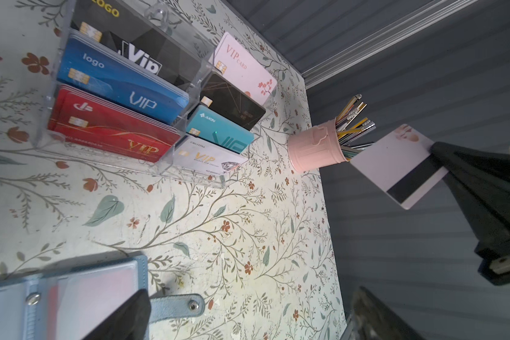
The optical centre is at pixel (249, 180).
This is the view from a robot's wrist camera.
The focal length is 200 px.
**Relative to the gripper's fingertips, what are the x, y and z of the white card? Camera axes x forward, y left, z up; units centimetres.**
(7.6, -12.2, 6.3)

